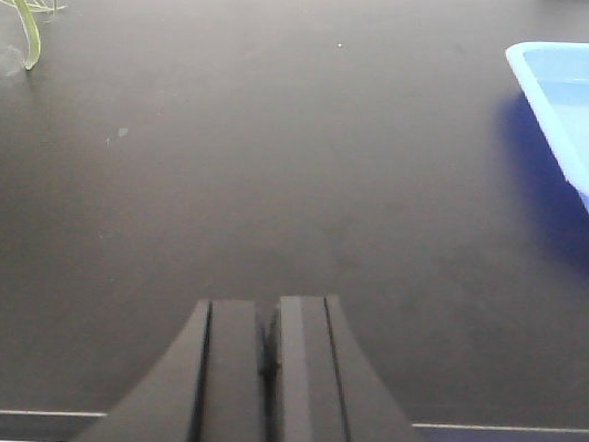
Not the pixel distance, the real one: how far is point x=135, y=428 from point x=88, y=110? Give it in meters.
around 0.436 m
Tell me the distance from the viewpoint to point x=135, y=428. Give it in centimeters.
around 7.4 cm
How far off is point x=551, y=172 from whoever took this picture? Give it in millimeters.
around 390 mm
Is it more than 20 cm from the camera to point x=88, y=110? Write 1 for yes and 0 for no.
1
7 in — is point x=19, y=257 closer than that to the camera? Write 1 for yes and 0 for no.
0
